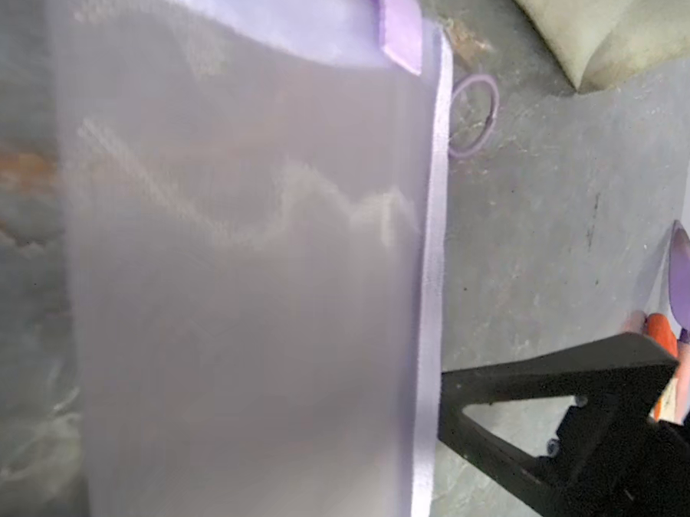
(1) Camera-to-spot at pixel (x=146, y=26) range? Reply in plain English.
Solution: The camera is 82 mm from the spot at pixel (x=146, y=26).
(2) Is it more than 40 mm from the camera to the spot at pixel (x=58, y=265)? True or false?
Solution: True.
(3) For the spot at pixel (x=127, y=449) and the spot at pixel (x=621, y=70), whose distance to the camera is larger? Reply in plain English.
Solution: The spot at pixel (x=621, y=70) is more distant.
(4) depth of the spot at pixel (x=137, y=158)
Reply in plain English.
Solution: About 83 mm from the camera.
(5) If I'm looking through this camera, how far away is the spot at pixel (x=109, y=460)? Reply in plain English.
Solution: 83 mm, roughly.
(6) Would the spot at pixel (x=70, y=12) be more than 200 mm from the camera in this shot? True or false?
Solution: False.
